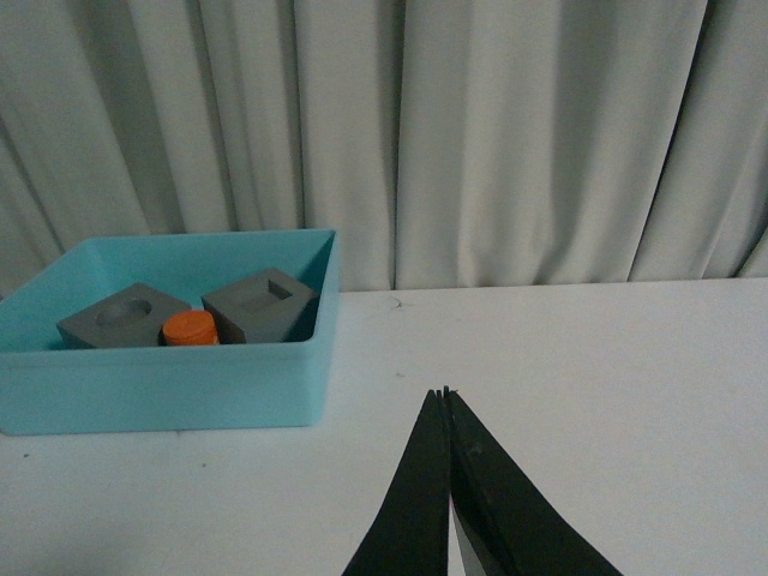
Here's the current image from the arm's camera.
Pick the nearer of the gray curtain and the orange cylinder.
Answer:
the orange cylinder
